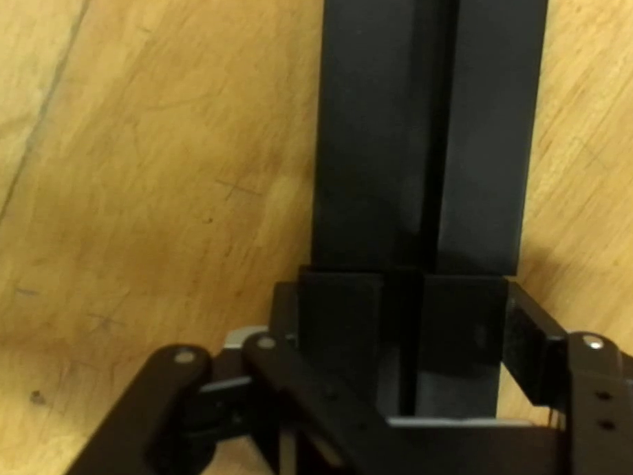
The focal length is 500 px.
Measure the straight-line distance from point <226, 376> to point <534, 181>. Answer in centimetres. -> Approximately 11.8 centimetres
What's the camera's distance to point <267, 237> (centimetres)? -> Approximately 16.5 centimetres
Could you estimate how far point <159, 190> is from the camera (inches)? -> Approximately 6.3 inches
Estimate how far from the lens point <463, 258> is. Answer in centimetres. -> Approximately 15.0 centimetres
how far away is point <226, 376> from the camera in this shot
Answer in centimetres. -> Approximately 11.5 centimetres
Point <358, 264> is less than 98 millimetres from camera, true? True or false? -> False
